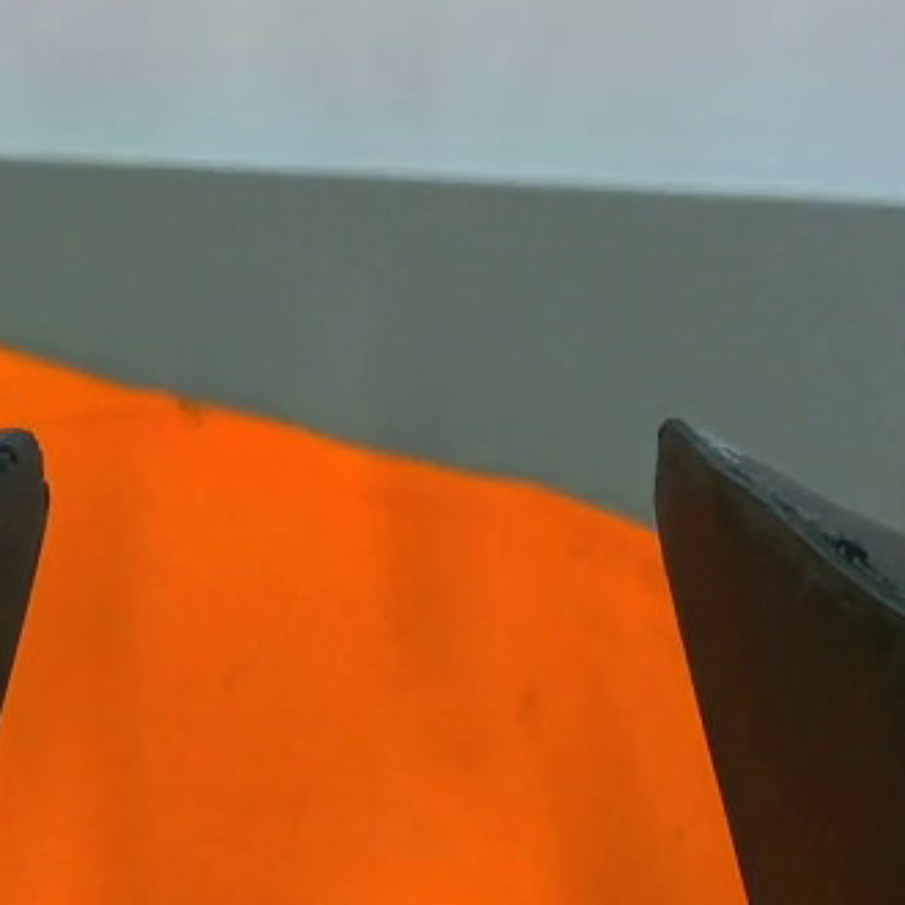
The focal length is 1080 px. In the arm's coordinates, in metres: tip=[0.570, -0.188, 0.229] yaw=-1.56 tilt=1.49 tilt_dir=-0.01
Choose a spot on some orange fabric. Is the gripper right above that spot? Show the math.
Orange fabric: at (352, 708)
Spot straight below the gripper: (240, 775)
Offset right in the picture ≈ 0.033 m
Offset up in the picture ≈ 0.021 m
Picture right, in the arm's axes = (cos(yaw), sin(yaw)) = (cos(-1.56), sin(-1.56)) = (0.011, -1.000)
Picture up, in the arm's axes = (-sin(yaw), cos(yaw)) = (1.000, 0.011)
Move = offset right × picture right + offset up × picture up = 0.033 × (0.011, -1.000) + 0.021 × (1.000, 0.011) = (0.021, -0.033) m
Target = tip + move = (0.570, -0.188) + (0.021, -0.033) = (0.591, -0.221) m
Length of the move = √(0.021² + (-0.033)²) = 0.039 m
Lined up (within 0.02 m)? 0.039 ≥ 0.02, so no
